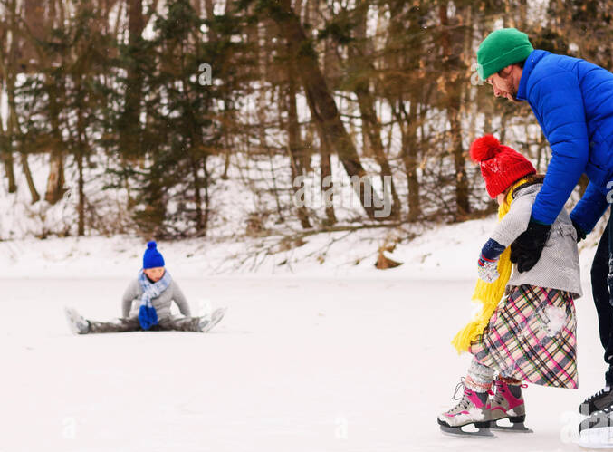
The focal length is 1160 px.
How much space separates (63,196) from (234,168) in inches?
197

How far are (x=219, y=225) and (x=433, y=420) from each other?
18122 mm

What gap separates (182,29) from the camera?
23824mm

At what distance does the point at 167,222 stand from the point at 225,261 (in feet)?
10.5

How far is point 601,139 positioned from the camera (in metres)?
4.83

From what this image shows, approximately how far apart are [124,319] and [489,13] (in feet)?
36.7

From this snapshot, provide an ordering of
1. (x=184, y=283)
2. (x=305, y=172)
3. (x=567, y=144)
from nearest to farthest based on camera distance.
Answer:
(x=567, y=144), (x=184, y=283), (x=305, y=172)

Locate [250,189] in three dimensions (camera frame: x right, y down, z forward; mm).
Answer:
(-1078, -697, 22425)

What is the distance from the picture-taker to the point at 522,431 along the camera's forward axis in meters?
5.33

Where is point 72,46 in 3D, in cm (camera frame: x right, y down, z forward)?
(-510, -392, 2561)

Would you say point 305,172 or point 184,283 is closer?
point 184,283

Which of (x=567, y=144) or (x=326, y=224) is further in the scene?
(x=326, y=224)

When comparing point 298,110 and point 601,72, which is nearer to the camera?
point 601,72

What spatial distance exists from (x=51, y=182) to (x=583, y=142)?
76.5ft

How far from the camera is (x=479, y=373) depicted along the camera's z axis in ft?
17.1

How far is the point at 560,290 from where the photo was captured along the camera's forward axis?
5.01 meters

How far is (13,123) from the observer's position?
26691 millimetres

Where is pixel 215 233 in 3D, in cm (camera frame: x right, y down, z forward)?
(-184, 15, 2374)

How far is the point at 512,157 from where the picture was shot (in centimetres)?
518

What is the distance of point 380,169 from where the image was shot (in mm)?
20790

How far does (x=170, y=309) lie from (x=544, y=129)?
251 inches

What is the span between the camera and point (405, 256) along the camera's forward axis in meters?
19.5

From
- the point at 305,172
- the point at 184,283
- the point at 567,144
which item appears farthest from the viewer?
the point at 305,172
